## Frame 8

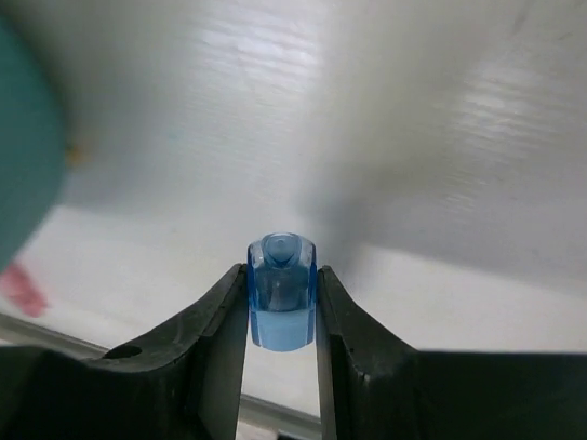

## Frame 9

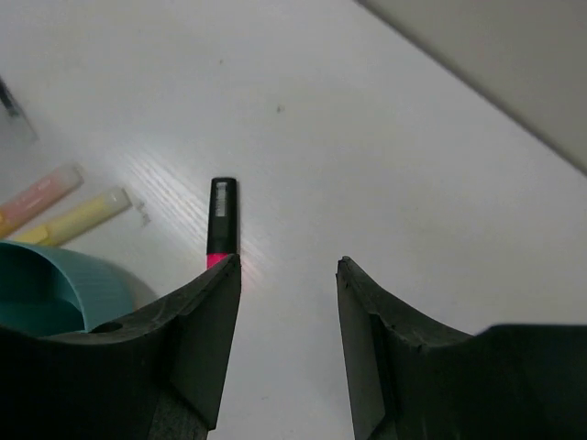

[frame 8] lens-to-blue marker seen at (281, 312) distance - 14.3 cm
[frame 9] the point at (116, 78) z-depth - 37.0 cm
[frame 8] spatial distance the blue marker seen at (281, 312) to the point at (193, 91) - 8.4 cm
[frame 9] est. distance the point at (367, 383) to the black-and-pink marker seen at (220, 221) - 26.8 cm
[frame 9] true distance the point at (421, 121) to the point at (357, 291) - 30.0 cm
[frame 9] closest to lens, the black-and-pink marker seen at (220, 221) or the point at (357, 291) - the point at (357, 291)
